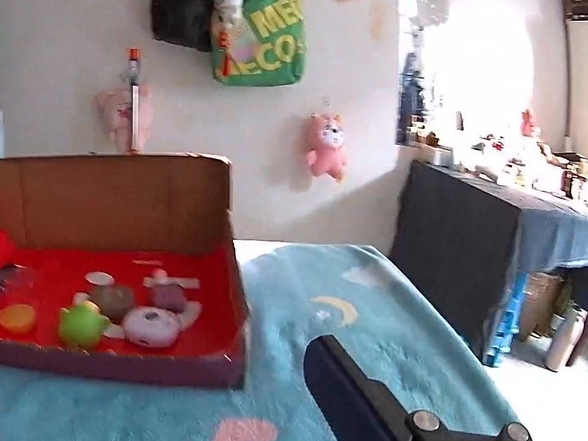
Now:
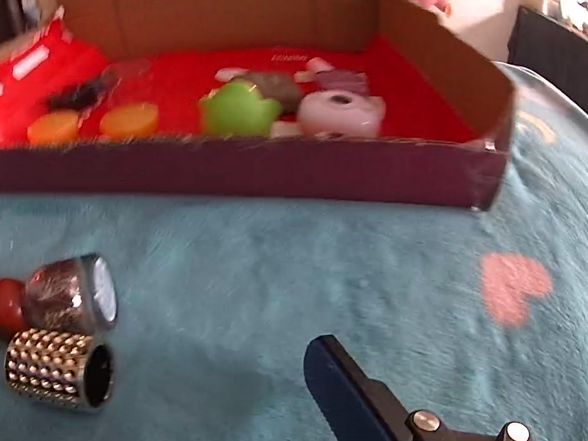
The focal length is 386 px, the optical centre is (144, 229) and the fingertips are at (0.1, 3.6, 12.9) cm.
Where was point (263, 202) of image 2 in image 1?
[88, 382]
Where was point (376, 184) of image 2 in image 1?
[154, 377]
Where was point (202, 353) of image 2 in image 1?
out of view
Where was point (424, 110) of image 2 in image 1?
[220, 315]
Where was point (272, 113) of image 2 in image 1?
[102, 326]
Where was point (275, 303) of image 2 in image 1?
[79, 439]
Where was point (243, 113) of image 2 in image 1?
[81, 328]
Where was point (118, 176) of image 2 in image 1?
[3, 358]
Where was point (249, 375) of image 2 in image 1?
out of view
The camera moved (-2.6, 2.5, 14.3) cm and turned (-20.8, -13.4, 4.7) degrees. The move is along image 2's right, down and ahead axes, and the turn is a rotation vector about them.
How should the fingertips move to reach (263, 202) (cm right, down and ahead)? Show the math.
Match in image 1: (88, 382)
Lens distortion: too large to triangulate
Estimated depth ≈ 18.1 cm
Right of the camera ≈ 5.8 cm
Down from the camera ≈ -1.3 cm
Offset = (right, down, depth) - fingertips = (5.8, -1.3, 18.1) - (0.1, 3.6, 12.9) = (5.7, -4.9, 5.2) cm
Between the fingers? no
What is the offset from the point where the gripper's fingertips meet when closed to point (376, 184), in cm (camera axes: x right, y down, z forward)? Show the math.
Match in image 1: (154, 377)
Lens distortion: too large to triangulate
Estimated depth ≈ 15.4 cm
Right of the camera ≈ 10.7 cm
Down from the camera ≈ -2.1 cm
Offset = (right, down, depth) - fingertips = (10.7, -2.1, 15.4) - (0.1, 3.6, 12.9) = (10.6, -5.7, 2.5) cm
Between the fingers? no
